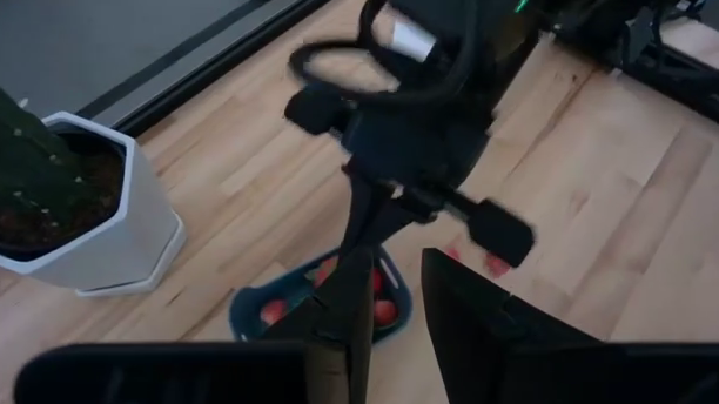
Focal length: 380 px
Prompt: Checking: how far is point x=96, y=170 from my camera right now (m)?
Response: 0.335 metres.

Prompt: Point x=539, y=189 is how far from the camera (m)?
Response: 0.468 metres.

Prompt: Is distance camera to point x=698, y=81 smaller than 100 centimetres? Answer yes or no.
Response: Yes.

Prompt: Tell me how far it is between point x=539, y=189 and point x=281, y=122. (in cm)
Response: 33.9 centimetres.

